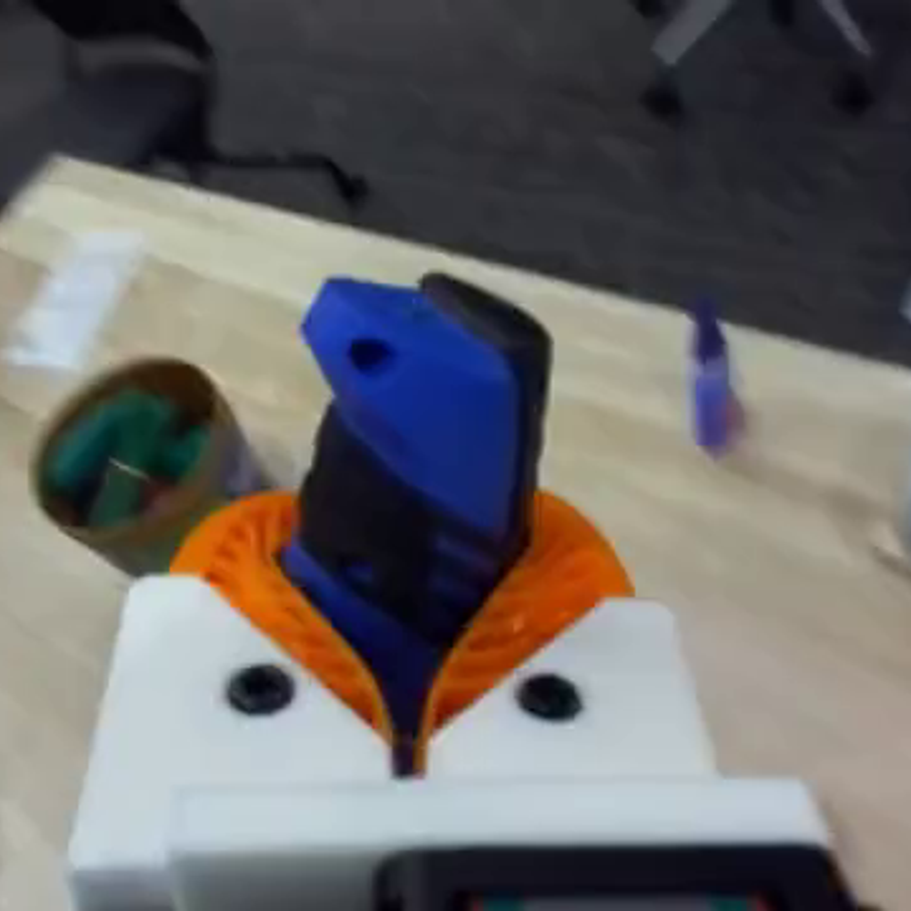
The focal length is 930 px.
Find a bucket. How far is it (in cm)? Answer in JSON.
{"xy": [132, 456], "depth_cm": 62.3}
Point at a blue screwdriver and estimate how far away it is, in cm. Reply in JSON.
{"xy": [423, 433], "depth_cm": 15.8}
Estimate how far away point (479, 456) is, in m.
0.157
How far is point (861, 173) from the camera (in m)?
1.823
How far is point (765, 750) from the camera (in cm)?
46.6
